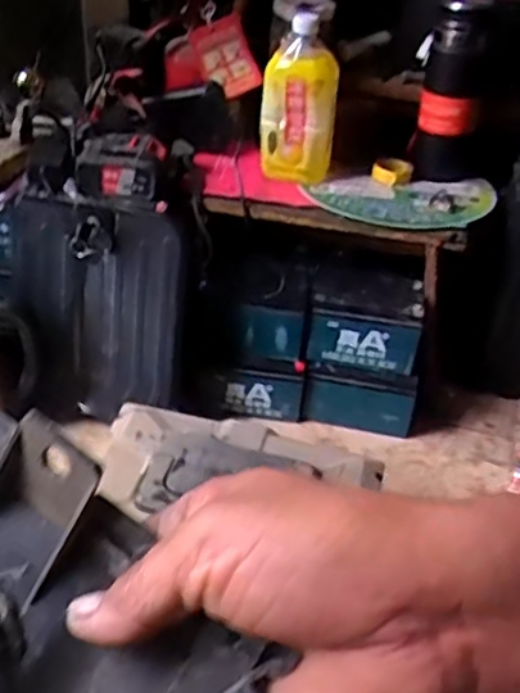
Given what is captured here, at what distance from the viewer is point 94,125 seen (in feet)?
3.403

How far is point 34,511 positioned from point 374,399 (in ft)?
2.747

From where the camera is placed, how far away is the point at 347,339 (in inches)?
41.62

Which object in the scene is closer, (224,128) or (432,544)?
(432,544)

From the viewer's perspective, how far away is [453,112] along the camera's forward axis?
3.608 ft

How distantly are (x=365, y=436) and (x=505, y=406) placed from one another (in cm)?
23.7

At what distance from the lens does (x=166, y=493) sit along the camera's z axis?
82.8 cm

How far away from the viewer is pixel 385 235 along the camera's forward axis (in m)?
1.030

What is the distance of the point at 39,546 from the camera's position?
0.944ft

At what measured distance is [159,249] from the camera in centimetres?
94.2

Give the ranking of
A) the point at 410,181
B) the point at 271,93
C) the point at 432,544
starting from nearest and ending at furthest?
the point at 432,544 < the point at 271,93 < the point at 410,181

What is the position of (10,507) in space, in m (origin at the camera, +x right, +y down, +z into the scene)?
(-0.095, 0.062, 0.294)

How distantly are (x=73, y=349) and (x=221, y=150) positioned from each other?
373 mm

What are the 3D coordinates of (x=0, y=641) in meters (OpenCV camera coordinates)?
(-0.093, 0.106, 0.277)

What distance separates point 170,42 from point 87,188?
300 mm

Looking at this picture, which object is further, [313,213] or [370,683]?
[313,213]

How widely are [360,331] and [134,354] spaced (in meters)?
0.301

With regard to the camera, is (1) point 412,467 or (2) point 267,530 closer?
(2) point 267,530

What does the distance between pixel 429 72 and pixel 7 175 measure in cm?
61.7

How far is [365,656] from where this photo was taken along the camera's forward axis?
0.234 m

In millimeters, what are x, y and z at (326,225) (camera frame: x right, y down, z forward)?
(87, -160, 1027)

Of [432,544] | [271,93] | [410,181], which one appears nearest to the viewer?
[432,544]

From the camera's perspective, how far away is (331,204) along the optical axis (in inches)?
41.60
